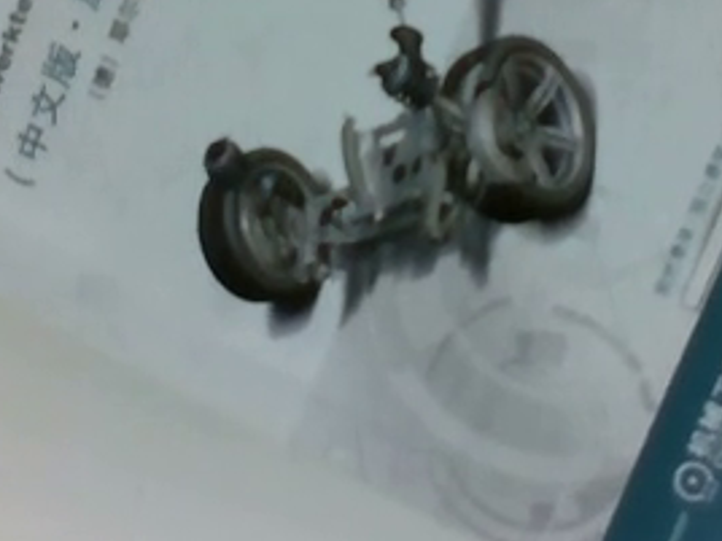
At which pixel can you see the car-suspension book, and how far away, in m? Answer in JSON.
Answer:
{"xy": [418, 36], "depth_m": 0.289}

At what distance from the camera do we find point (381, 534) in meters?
0.364

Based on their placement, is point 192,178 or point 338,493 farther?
point 338,493

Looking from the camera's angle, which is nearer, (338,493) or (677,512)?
(677,512)

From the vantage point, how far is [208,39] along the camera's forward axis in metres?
0.303

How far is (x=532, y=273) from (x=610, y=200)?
19 millimetres

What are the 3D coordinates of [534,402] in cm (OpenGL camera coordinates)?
(3.1, -2.3, -28.8)

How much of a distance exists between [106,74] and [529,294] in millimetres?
92

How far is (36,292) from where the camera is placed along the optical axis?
32.1 cm

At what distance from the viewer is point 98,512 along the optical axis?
1.277 feet

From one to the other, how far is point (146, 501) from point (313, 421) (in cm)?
9.4

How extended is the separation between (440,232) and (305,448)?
49mm

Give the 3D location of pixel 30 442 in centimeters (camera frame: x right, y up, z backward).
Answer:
(-7.8, -4.1, -39.4)

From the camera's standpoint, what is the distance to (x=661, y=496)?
28.2 cm

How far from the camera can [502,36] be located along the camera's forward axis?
284mm

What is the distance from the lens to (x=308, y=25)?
0.296m

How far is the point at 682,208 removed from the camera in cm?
27.6
